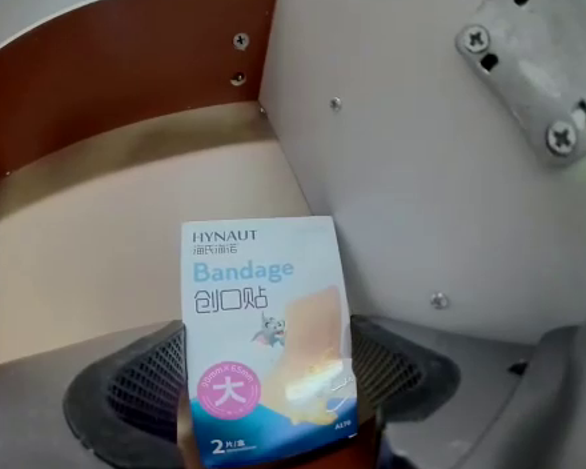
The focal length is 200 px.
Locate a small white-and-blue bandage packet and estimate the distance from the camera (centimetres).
(265, 344), 8 cm

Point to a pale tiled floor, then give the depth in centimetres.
Not in the image

